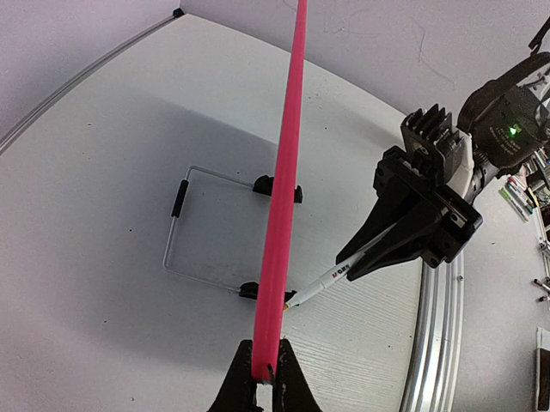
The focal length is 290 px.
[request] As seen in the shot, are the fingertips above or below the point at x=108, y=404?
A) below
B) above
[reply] B
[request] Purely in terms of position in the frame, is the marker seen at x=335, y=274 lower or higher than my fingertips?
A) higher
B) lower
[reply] A
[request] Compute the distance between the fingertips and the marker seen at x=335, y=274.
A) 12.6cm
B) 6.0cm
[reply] A
